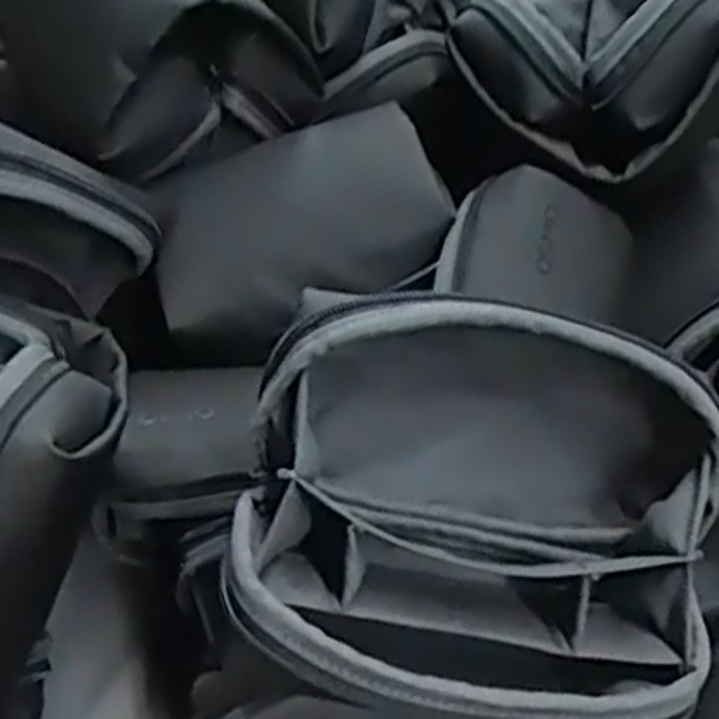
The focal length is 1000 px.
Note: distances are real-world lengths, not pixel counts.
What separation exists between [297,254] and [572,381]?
0.186 meters

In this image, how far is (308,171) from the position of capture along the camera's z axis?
0.533 meters

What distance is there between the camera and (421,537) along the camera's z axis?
38.0 cm

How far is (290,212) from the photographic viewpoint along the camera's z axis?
0.526 m

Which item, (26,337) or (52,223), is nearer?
(26,337)

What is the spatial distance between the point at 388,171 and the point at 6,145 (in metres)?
0.188

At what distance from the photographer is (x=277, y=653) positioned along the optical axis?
32.3 cm

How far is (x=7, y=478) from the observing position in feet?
1.167

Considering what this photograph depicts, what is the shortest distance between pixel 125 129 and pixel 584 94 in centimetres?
23.1

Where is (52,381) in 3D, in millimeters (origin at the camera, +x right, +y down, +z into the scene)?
(-123, 9, 392)

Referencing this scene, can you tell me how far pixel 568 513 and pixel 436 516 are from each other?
0.064m

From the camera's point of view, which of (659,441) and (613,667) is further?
(659,441)

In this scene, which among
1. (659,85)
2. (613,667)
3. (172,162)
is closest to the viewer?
(613,667)

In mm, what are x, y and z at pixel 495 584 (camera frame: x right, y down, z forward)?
(51, 86, 381)

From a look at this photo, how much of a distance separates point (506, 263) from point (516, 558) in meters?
0.165

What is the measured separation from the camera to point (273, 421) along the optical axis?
366 millimetres

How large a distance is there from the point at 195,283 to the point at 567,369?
217 millimetres

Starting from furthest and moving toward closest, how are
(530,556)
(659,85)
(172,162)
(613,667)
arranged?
(172,162) → (659,85) → (530,556) → (613,667)

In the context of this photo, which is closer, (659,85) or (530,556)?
(530,556)

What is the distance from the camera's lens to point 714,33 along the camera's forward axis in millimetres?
482

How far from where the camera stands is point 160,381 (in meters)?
0.523

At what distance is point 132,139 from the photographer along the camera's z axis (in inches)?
20.60

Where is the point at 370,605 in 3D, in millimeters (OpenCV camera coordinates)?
(4, 86, 346)
